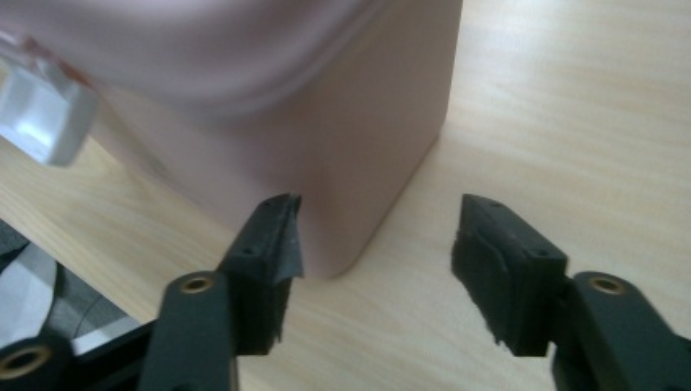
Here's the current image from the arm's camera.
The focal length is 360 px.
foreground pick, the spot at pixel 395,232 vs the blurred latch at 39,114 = blurred latch at 39,114
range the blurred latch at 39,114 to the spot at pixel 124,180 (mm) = 144
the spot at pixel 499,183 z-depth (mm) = 211
